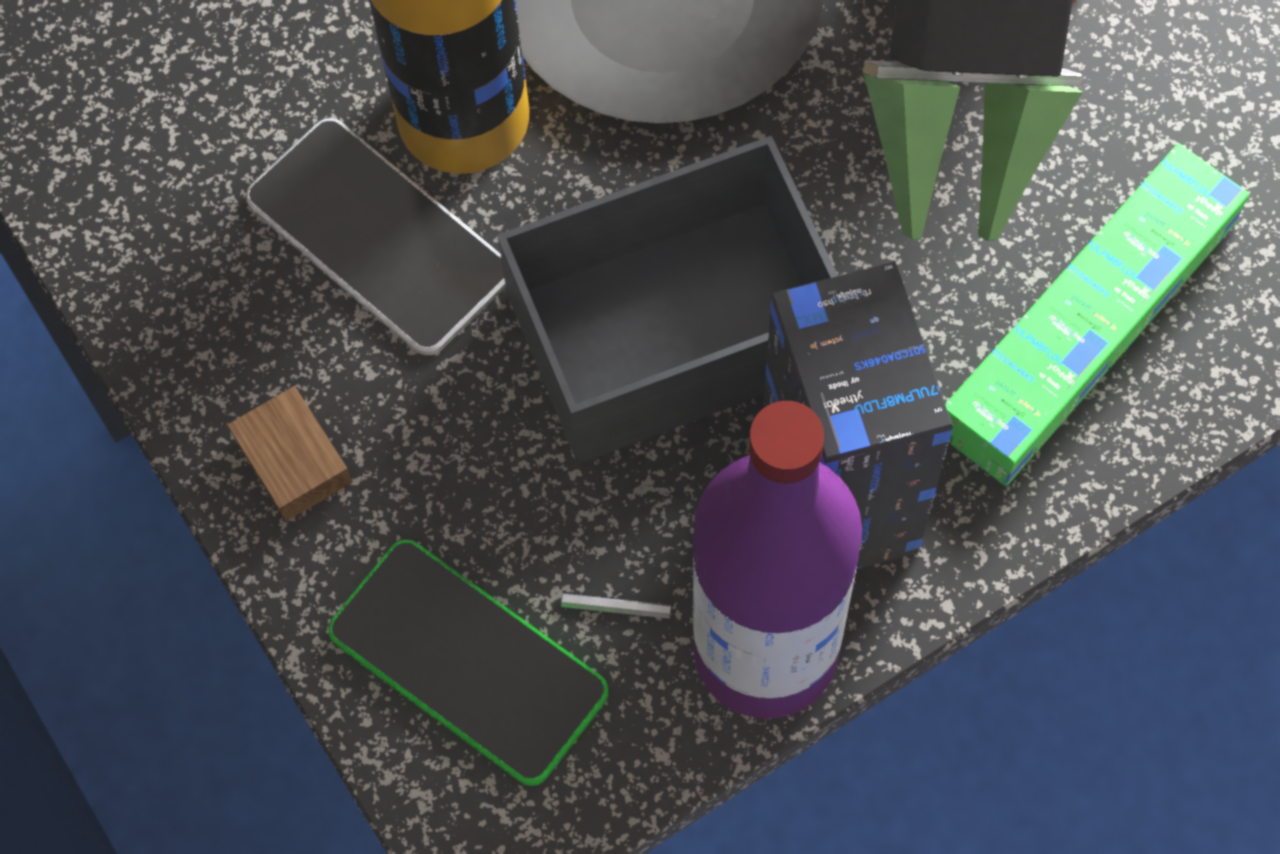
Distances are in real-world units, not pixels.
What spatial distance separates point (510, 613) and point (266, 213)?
0.903 ft

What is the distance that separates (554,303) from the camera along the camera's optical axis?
52.37 inches

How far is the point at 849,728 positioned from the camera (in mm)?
2184

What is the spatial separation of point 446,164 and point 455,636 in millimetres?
278

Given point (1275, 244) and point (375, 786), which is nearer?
point (375, 786)

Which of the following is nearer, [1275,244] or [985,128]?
[985,128]

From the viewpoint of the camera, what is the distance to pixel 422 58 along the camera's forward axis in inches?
49.20

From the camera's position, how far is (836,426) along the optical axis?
1.11 m

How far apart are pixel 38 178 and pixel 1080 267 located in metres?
0.59

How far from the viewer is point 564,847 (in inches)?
48.01

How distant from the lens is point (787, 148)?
136.7 centimetres

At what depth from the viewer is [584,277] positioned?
1.34m

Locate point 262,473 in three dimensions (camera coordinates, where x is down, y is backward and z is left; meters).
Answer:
(0.025, -1.276, 0.201)

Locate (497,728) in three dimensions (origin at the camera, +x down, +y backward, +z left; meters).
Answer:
(0.155, -1.235, 0.073)

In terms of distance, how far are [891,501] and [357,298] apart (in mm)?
335

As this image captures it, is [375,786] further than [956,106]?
No

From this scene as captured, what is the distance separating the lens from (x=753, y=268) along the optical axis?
133.6 centimetres
